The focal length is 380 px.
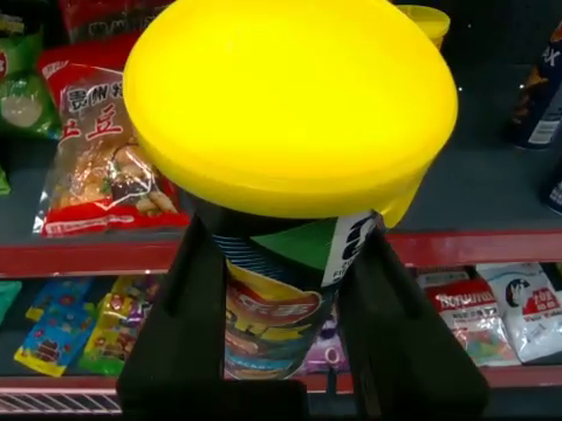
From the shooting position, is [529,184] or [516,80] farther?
[516,80]

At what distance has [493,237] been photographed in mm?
442

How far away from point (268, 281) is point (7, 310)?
945mm

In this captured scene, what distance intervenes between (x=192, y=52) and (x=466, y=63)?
685 mm

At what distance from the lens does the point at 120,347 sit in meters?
0.726

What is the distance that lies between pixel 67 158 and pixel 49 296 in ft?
1.635

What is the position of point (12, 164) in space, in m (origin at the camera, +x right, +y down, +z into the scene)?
(-0.390, -0.067, 0.524)

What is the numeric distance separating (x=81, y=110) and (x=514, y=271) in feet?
2.878

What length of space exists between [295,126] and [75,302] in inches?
34.67

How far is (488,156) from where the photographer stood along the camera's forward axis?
1.787 ft

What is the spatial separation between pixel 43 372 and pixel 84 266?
0.424m

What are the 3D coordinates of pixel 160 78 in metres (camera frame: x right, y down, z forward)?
(-0.021, -0.023, 0.066)

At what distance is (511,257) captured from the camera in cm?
45.3

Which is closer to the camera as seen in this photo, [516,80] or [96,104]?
[96,104]

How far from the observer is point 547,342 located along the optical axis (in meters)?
0.788

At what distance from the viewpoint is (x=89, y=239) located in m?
0.427

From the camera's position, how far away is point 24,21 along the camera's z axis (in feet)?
1.691

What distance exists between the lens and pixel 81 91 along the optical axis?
47.2cm

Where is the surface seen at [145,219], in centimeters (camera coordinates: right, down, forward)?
(-15.8, 1.1, 43.3)

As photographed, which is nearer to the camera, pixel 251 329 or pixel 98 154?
pixel 251 329

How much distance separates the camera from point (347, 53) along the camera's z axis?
7.1 cm

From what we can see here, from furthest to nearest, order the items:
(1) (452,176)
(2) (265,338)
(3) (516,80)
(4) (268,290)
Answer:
(3) (516,80), (1) (452,176), (2) (265,338), (4) (268,290)

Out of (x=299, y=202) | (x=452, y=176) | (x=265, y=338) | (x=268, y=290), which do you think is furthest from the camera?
(x=452, y=176)
